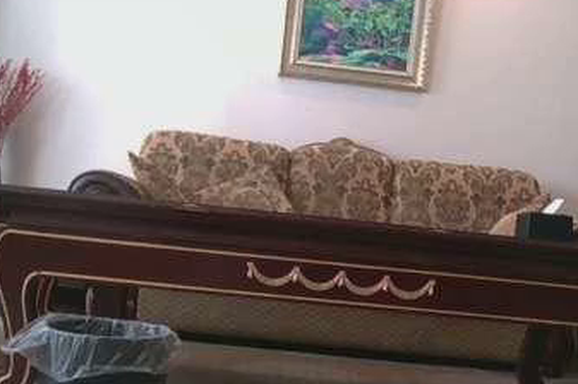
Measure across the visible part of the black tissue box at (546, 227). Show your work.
True span ≈ 14.8 cm
Edge pixels: (517, 227), (573, 227)
Span in pixels = 573 − 517 = 56 px
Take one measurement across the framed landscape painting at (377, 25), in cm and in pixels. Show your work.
True span ≈ 77.8 cm
Edge pixels: (287, 15), (430, 31)
Span in pixels = √((430 − 287)² + (31 − 15)²) = 144 px
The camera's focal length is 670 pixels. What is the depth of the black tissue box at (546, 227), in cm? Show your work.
Distance = focal length × true span ÷ span in pixels = 670 × 14.8 ÷ 56 = 177.1 cm
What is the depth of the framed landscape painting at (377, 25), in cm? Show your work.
Distance = focal length × true span ÷ span in pixels = 670 × 77.8 ÷ 144 = 362.0 cm
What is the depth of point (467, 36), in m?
3.65
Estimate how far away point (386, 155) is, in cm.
367.6
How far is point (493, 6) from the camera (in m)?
3.65
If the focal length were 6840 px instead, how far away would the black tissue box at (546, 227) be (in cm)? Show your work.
Distance = focal length × true span ÷ span in pixels = 6840 × 14.8 ÷ 56 = 1807.7 cm
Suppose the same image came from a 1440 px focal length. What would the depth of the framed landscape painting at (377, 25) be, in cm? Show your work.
Distance = focal length × true span ÷ span in pixels = 1440 × 77.8 ÷ 144 = 778.0 cm
